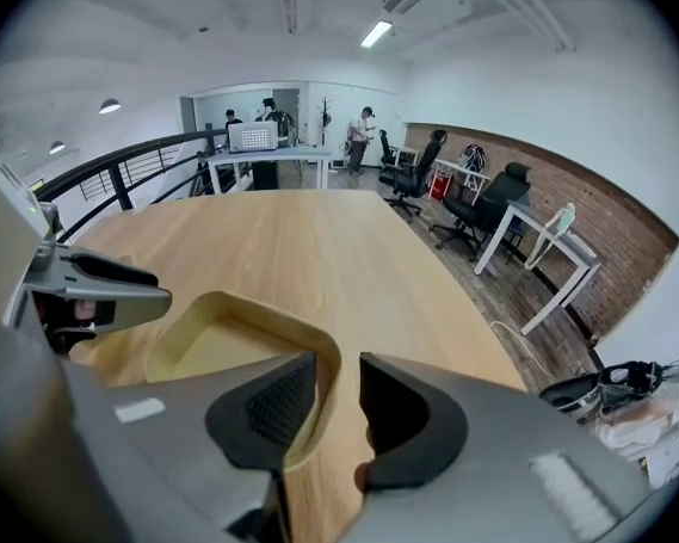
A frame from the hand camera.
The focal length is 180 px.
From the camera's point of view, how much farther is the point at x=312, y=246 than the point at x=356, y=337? 0.124 metres.
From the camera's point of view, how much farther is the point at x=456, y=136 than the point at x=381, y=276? 1.902 metres.
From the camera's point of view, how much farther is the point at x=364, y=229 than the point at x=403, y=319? 0.164 metres.
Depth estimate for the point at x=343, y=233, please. 0.372 metres.
